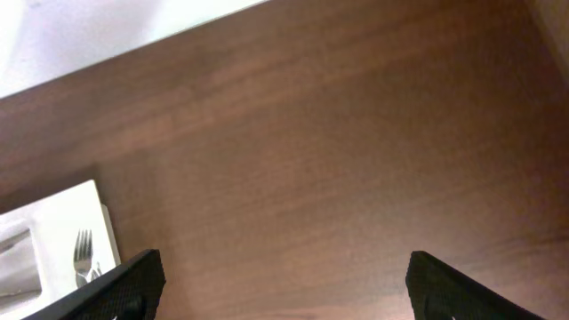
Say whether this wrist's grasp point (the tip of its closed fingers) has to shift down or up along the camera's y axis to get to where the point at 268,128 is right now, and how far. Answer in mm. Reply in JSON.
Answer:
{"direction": "up", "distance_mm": 75}

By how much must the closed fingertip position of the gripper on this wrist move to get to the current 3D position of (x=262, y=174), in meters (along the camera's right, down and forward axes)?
(-0.025, -0.015, 0.278)

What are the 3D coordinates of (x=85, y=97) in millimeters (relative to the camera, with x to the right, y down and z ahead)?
(-288, -90, 419)

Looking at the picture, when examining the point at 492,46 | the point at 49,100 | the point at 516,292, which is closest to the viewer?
the point at 516,292

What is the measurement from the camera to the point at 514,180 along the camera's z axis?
0.338 m

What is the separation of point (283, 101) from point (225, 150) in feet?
0.329

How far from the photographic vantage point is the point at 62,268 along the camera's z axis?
1.153ft

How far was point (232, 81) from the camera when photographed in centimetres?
39.6

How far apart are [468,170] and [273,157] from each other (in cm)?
23.9

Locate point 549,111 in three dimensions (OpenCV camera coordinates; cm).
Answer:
(32.2, -5.7, 34.4)

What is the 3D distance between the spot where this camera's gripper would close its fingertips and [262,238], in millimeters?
276

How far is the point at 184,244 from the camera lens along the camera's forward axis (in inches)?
14.64

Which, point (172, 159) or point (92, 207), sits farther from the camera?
point (172, 159)

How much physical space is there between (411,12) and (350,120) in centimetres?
16.8

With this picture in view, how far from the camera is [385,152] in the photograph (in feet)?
1.178

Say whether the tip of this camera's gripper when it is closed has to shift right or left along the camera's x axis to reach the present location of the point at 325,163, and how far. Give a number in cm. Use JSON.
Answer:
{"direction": "right", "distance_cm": 5.6}

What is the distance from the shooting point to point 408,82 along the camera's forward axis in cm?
36.8

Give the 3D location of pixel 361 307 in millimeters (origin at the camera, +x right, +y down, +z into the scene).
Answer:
(94, 175, 338)

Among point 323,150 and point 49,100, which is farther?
point 49,100

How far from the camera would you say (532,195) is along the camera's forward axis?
334 mm

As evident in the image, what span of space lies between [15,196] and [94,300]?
0.486 metres

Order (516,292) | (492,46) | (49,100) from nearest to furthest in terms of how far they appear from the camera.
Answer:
(516,292)
(492,46)
(49,100)

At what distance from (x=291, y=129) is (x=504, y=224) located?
276 mm

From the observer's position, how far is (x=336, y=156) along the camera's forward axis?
36.5 centimetres

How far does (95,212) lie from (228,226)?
15.7cm

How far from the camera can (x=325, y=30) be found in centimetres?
39.0

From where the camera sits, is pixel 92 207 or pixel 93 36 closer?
pixel 92 207
